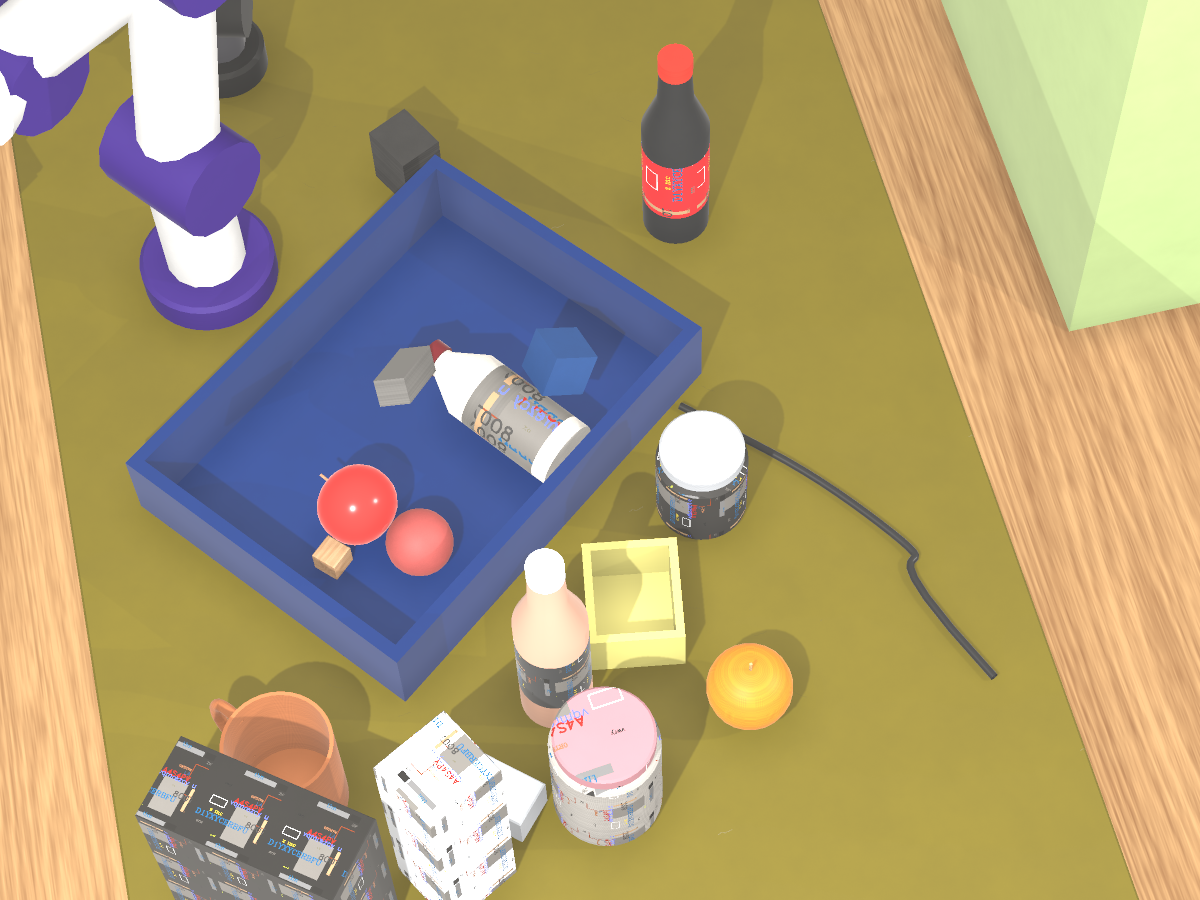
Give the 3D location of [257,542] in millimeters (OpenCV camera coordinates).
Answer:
(-291, 79, 2242)

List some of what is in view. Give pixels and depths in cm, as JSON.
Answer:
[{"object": "bottle", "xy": [506, 410], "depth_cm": 221.7}, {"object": "ball", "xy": [419, 542], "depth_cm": 217.8}]

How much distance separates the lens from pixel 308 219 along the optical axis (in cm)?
241.1

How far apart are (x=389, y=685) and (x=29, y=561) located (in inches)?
40.32

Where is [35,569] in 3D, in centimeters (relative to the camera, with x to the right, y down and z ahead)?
(-65.5, 13.9, 305.6)

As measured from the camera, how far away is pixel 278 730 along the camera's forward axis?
2111 mm

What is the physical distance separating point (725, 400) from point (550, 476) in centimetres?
20.3

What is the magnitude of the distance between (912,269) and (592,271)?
298mm

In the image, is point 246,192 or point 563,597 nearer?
point 563,597

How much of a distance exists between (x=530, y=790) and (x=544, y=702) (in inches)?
2.84

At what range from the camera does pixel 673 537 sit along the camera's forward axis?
7.153 ft

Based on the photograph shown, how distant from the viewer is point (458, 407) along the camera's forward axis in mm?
2235

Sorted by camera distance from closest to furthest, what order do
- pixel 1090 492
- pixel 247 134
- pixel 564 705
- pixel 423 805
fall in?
pixel 423 805, pixel 564 705, pixel 247 134, pixel 1090 492

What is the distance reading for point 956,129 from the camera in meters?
3.334

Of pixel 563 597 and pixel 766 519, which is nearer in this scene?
pixel 563 597

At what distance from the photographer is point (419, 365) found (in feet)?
7.287

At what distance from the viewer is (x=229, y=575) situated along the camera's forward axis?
2231 mm

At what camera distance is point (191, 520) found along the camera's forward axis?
2196mm
